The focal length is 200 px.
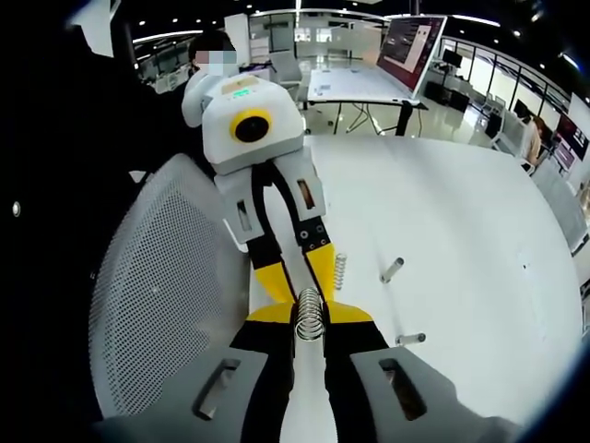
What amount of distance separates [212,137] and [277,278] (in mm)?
105

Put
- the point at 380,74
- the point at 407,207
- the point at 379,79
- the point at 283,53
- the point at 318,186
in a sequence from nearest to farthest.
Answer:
the point at 318,186 < the point at 407,207 < the point at 379,79 < the point at 380,74 < the point at 283,53

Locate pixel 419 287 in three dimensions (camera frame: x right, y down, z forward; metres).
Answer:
(0.174, 0.103, 0.241)

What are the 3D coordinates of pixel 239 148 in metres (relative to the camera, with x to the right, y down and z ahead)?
(-0.043, -0.048, 0.123)

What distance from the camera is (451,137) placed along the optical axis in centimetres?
218.9

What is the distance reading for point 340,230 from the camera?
0.31 m

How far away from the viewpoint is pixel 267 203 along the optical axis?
1.176 feet

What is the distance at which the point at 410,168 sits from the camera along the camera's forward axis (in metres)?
0.41

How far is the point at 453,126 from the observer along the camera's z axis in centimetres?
246.3

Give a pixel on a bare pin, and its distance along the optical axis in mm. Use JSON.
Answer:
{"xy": [392, 269], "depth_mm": 222}

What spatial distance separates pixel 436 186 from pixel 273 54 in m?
2.13

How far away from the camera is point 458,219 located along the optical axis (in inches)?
12.34

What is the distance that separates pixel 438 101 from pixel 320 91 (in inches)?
186.95

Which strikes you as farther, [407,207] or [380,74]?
[380,74]

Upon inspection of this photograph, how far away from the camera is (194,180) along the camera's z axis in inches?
9.26

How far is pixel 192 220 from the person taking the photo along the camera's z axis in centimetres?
22.5

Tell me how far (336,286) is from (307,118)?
95.32 inches
